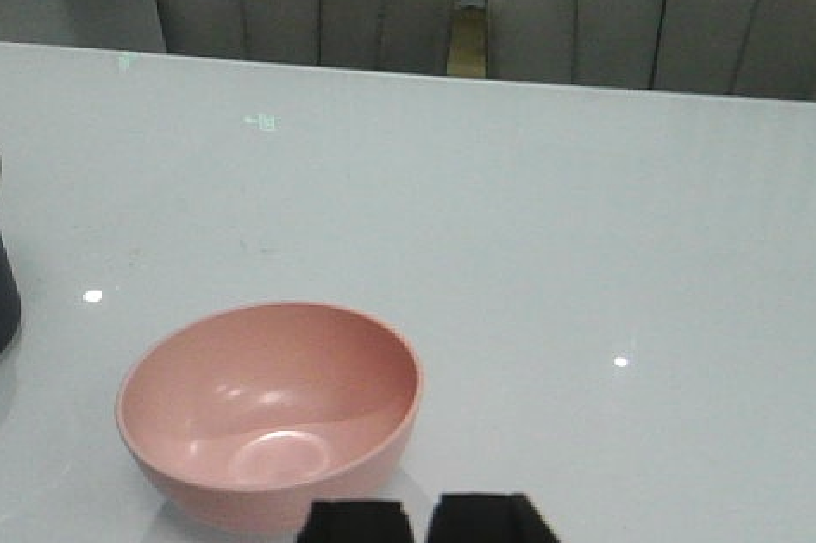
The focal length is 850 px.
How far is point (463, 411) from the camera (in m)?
0.46
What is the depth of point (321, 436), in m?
0.43
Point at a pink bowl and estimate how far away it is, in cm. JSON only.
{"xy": [269, 409], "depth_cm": 43.6}
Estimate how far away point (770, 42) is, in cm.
113.1
